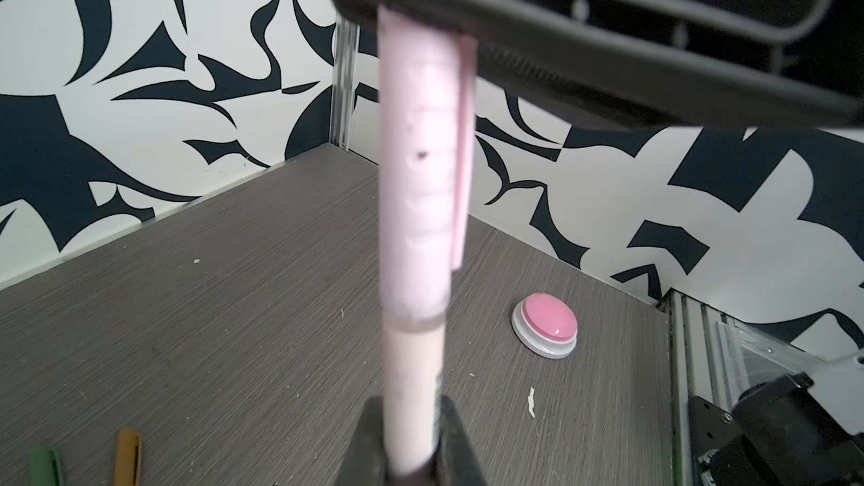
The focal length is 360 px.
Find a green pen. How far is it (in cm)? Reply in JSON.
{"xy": [45, 460], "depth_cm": 29.3}
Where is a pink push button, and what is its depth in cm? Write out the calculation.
Position in the image: (542, 318)
Edge pixels: (526, 346), (566, 305)
Size in pixels = √((566 - 526)² + (346 - 305)²) = 57 px
Real size ≈ 7.8 cm
Depth = focal length × real size / size in pixels = 360 × 7.8 / 57 = 49.3 cm
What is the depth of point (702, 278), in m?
0.59
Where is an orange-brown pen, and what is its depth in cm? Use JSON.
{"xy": [128, 446], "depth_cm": 30.8}
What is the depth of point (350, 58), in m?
0.78
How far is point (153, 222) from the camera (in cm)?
54.5
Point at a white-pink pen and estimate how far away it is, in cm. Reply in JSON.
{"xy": [427, 59], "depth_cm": 5.1}
